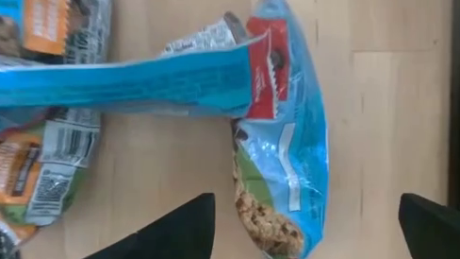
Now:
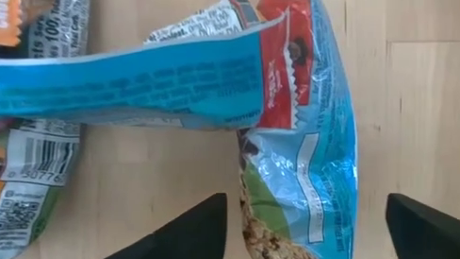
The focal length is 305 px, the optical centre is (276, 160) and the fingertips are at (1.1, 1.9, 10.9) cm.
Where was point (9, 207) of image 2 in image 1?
[47, 183]
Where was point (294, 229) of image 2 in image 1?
[277, 200]
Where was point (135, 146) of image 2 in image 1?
[144, 135]
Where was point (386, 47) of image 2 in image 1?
[349, 55]
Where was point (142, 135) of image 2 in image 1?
[150, 126]
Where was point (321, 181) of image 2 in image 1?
[299, 162]
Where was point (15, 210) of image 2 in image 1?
[51, 185]
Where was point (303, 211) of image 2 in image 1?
[283, 185]
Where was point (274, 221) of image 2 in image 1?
[261, 193]
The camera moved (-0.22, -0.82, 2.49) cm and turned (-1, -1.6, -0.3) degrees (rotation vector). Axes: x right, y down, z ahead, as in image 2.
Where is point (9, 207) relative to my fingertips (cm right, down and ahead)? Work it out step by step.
In image 1: (47, 183)
Lens distortion: small
With the camera's turn undone = (47, 183) rotated by (1, 1.6, 0.3) degrees = (60, 176)
Parallax in x = 60 - 9 = 51 px
Pixels from centre = 60 - 276 = -216 px
Depth = (focal length × move right - pixels from centre × move ahead) / parallax = (305 × (-0.22) - (-216) × 2.49) / 51 = (-67.1 - (-537.84)) / 51 = 470.74 / 51 = 9.2 cm
Right of the camera = (x - centre x) × depth / focal length = (9 - 276) × 9.2 / 305 = -8.1 cm
Down from the camera = (y - centre y) × depth / focal length = (207 - 160) × 9.2 / 305 = 1.4 cm
Offset = (right, down, depth) - fingertips = (-8.1, 1.4, 9.2) - (1.1, 1.9, 10.9) = (-9.2, -0.5, -1.7) cm
If I closed now, would that point be between the fingertips? no
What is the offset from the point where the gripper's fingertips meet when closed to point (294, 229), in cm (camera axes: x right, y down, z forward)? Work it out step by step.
In image 1: (277, 200)
Lens distortion: small
With the camera's turn undone = (277, 200) rotated by (1, 1.6, 0.3) degrees = (285, 195)
Parallax in y = 195 - 229 = -34 px
Pixels from centre = 195 - 160 = 35 px
Depth = (focal length × move down - pixels from centre × move ahead) / parallax = (305 × (-0.82) - 35 × 2.49) / (-34) = (-250.1 - 87.15) / (-34) = -337.25 / (-34) = 9.9 cm
Right of the camera = (x - centre x) × depth / focal length = (294 - 276) × 9.9 / 305 = 0.6 cm
Down from the camera = (y - centre y) × depth / focal length = (229 - 160) × 9.9 / 305 = 2.2 cm
Offset = (right, down, depth) - fingertips = (0.6, 2.2, 9.9) - (1.1, 1.9, 10.9) = (-0.5, 0.3, -1.0) cm
If I closed now, would that point be between the fingertips? yes
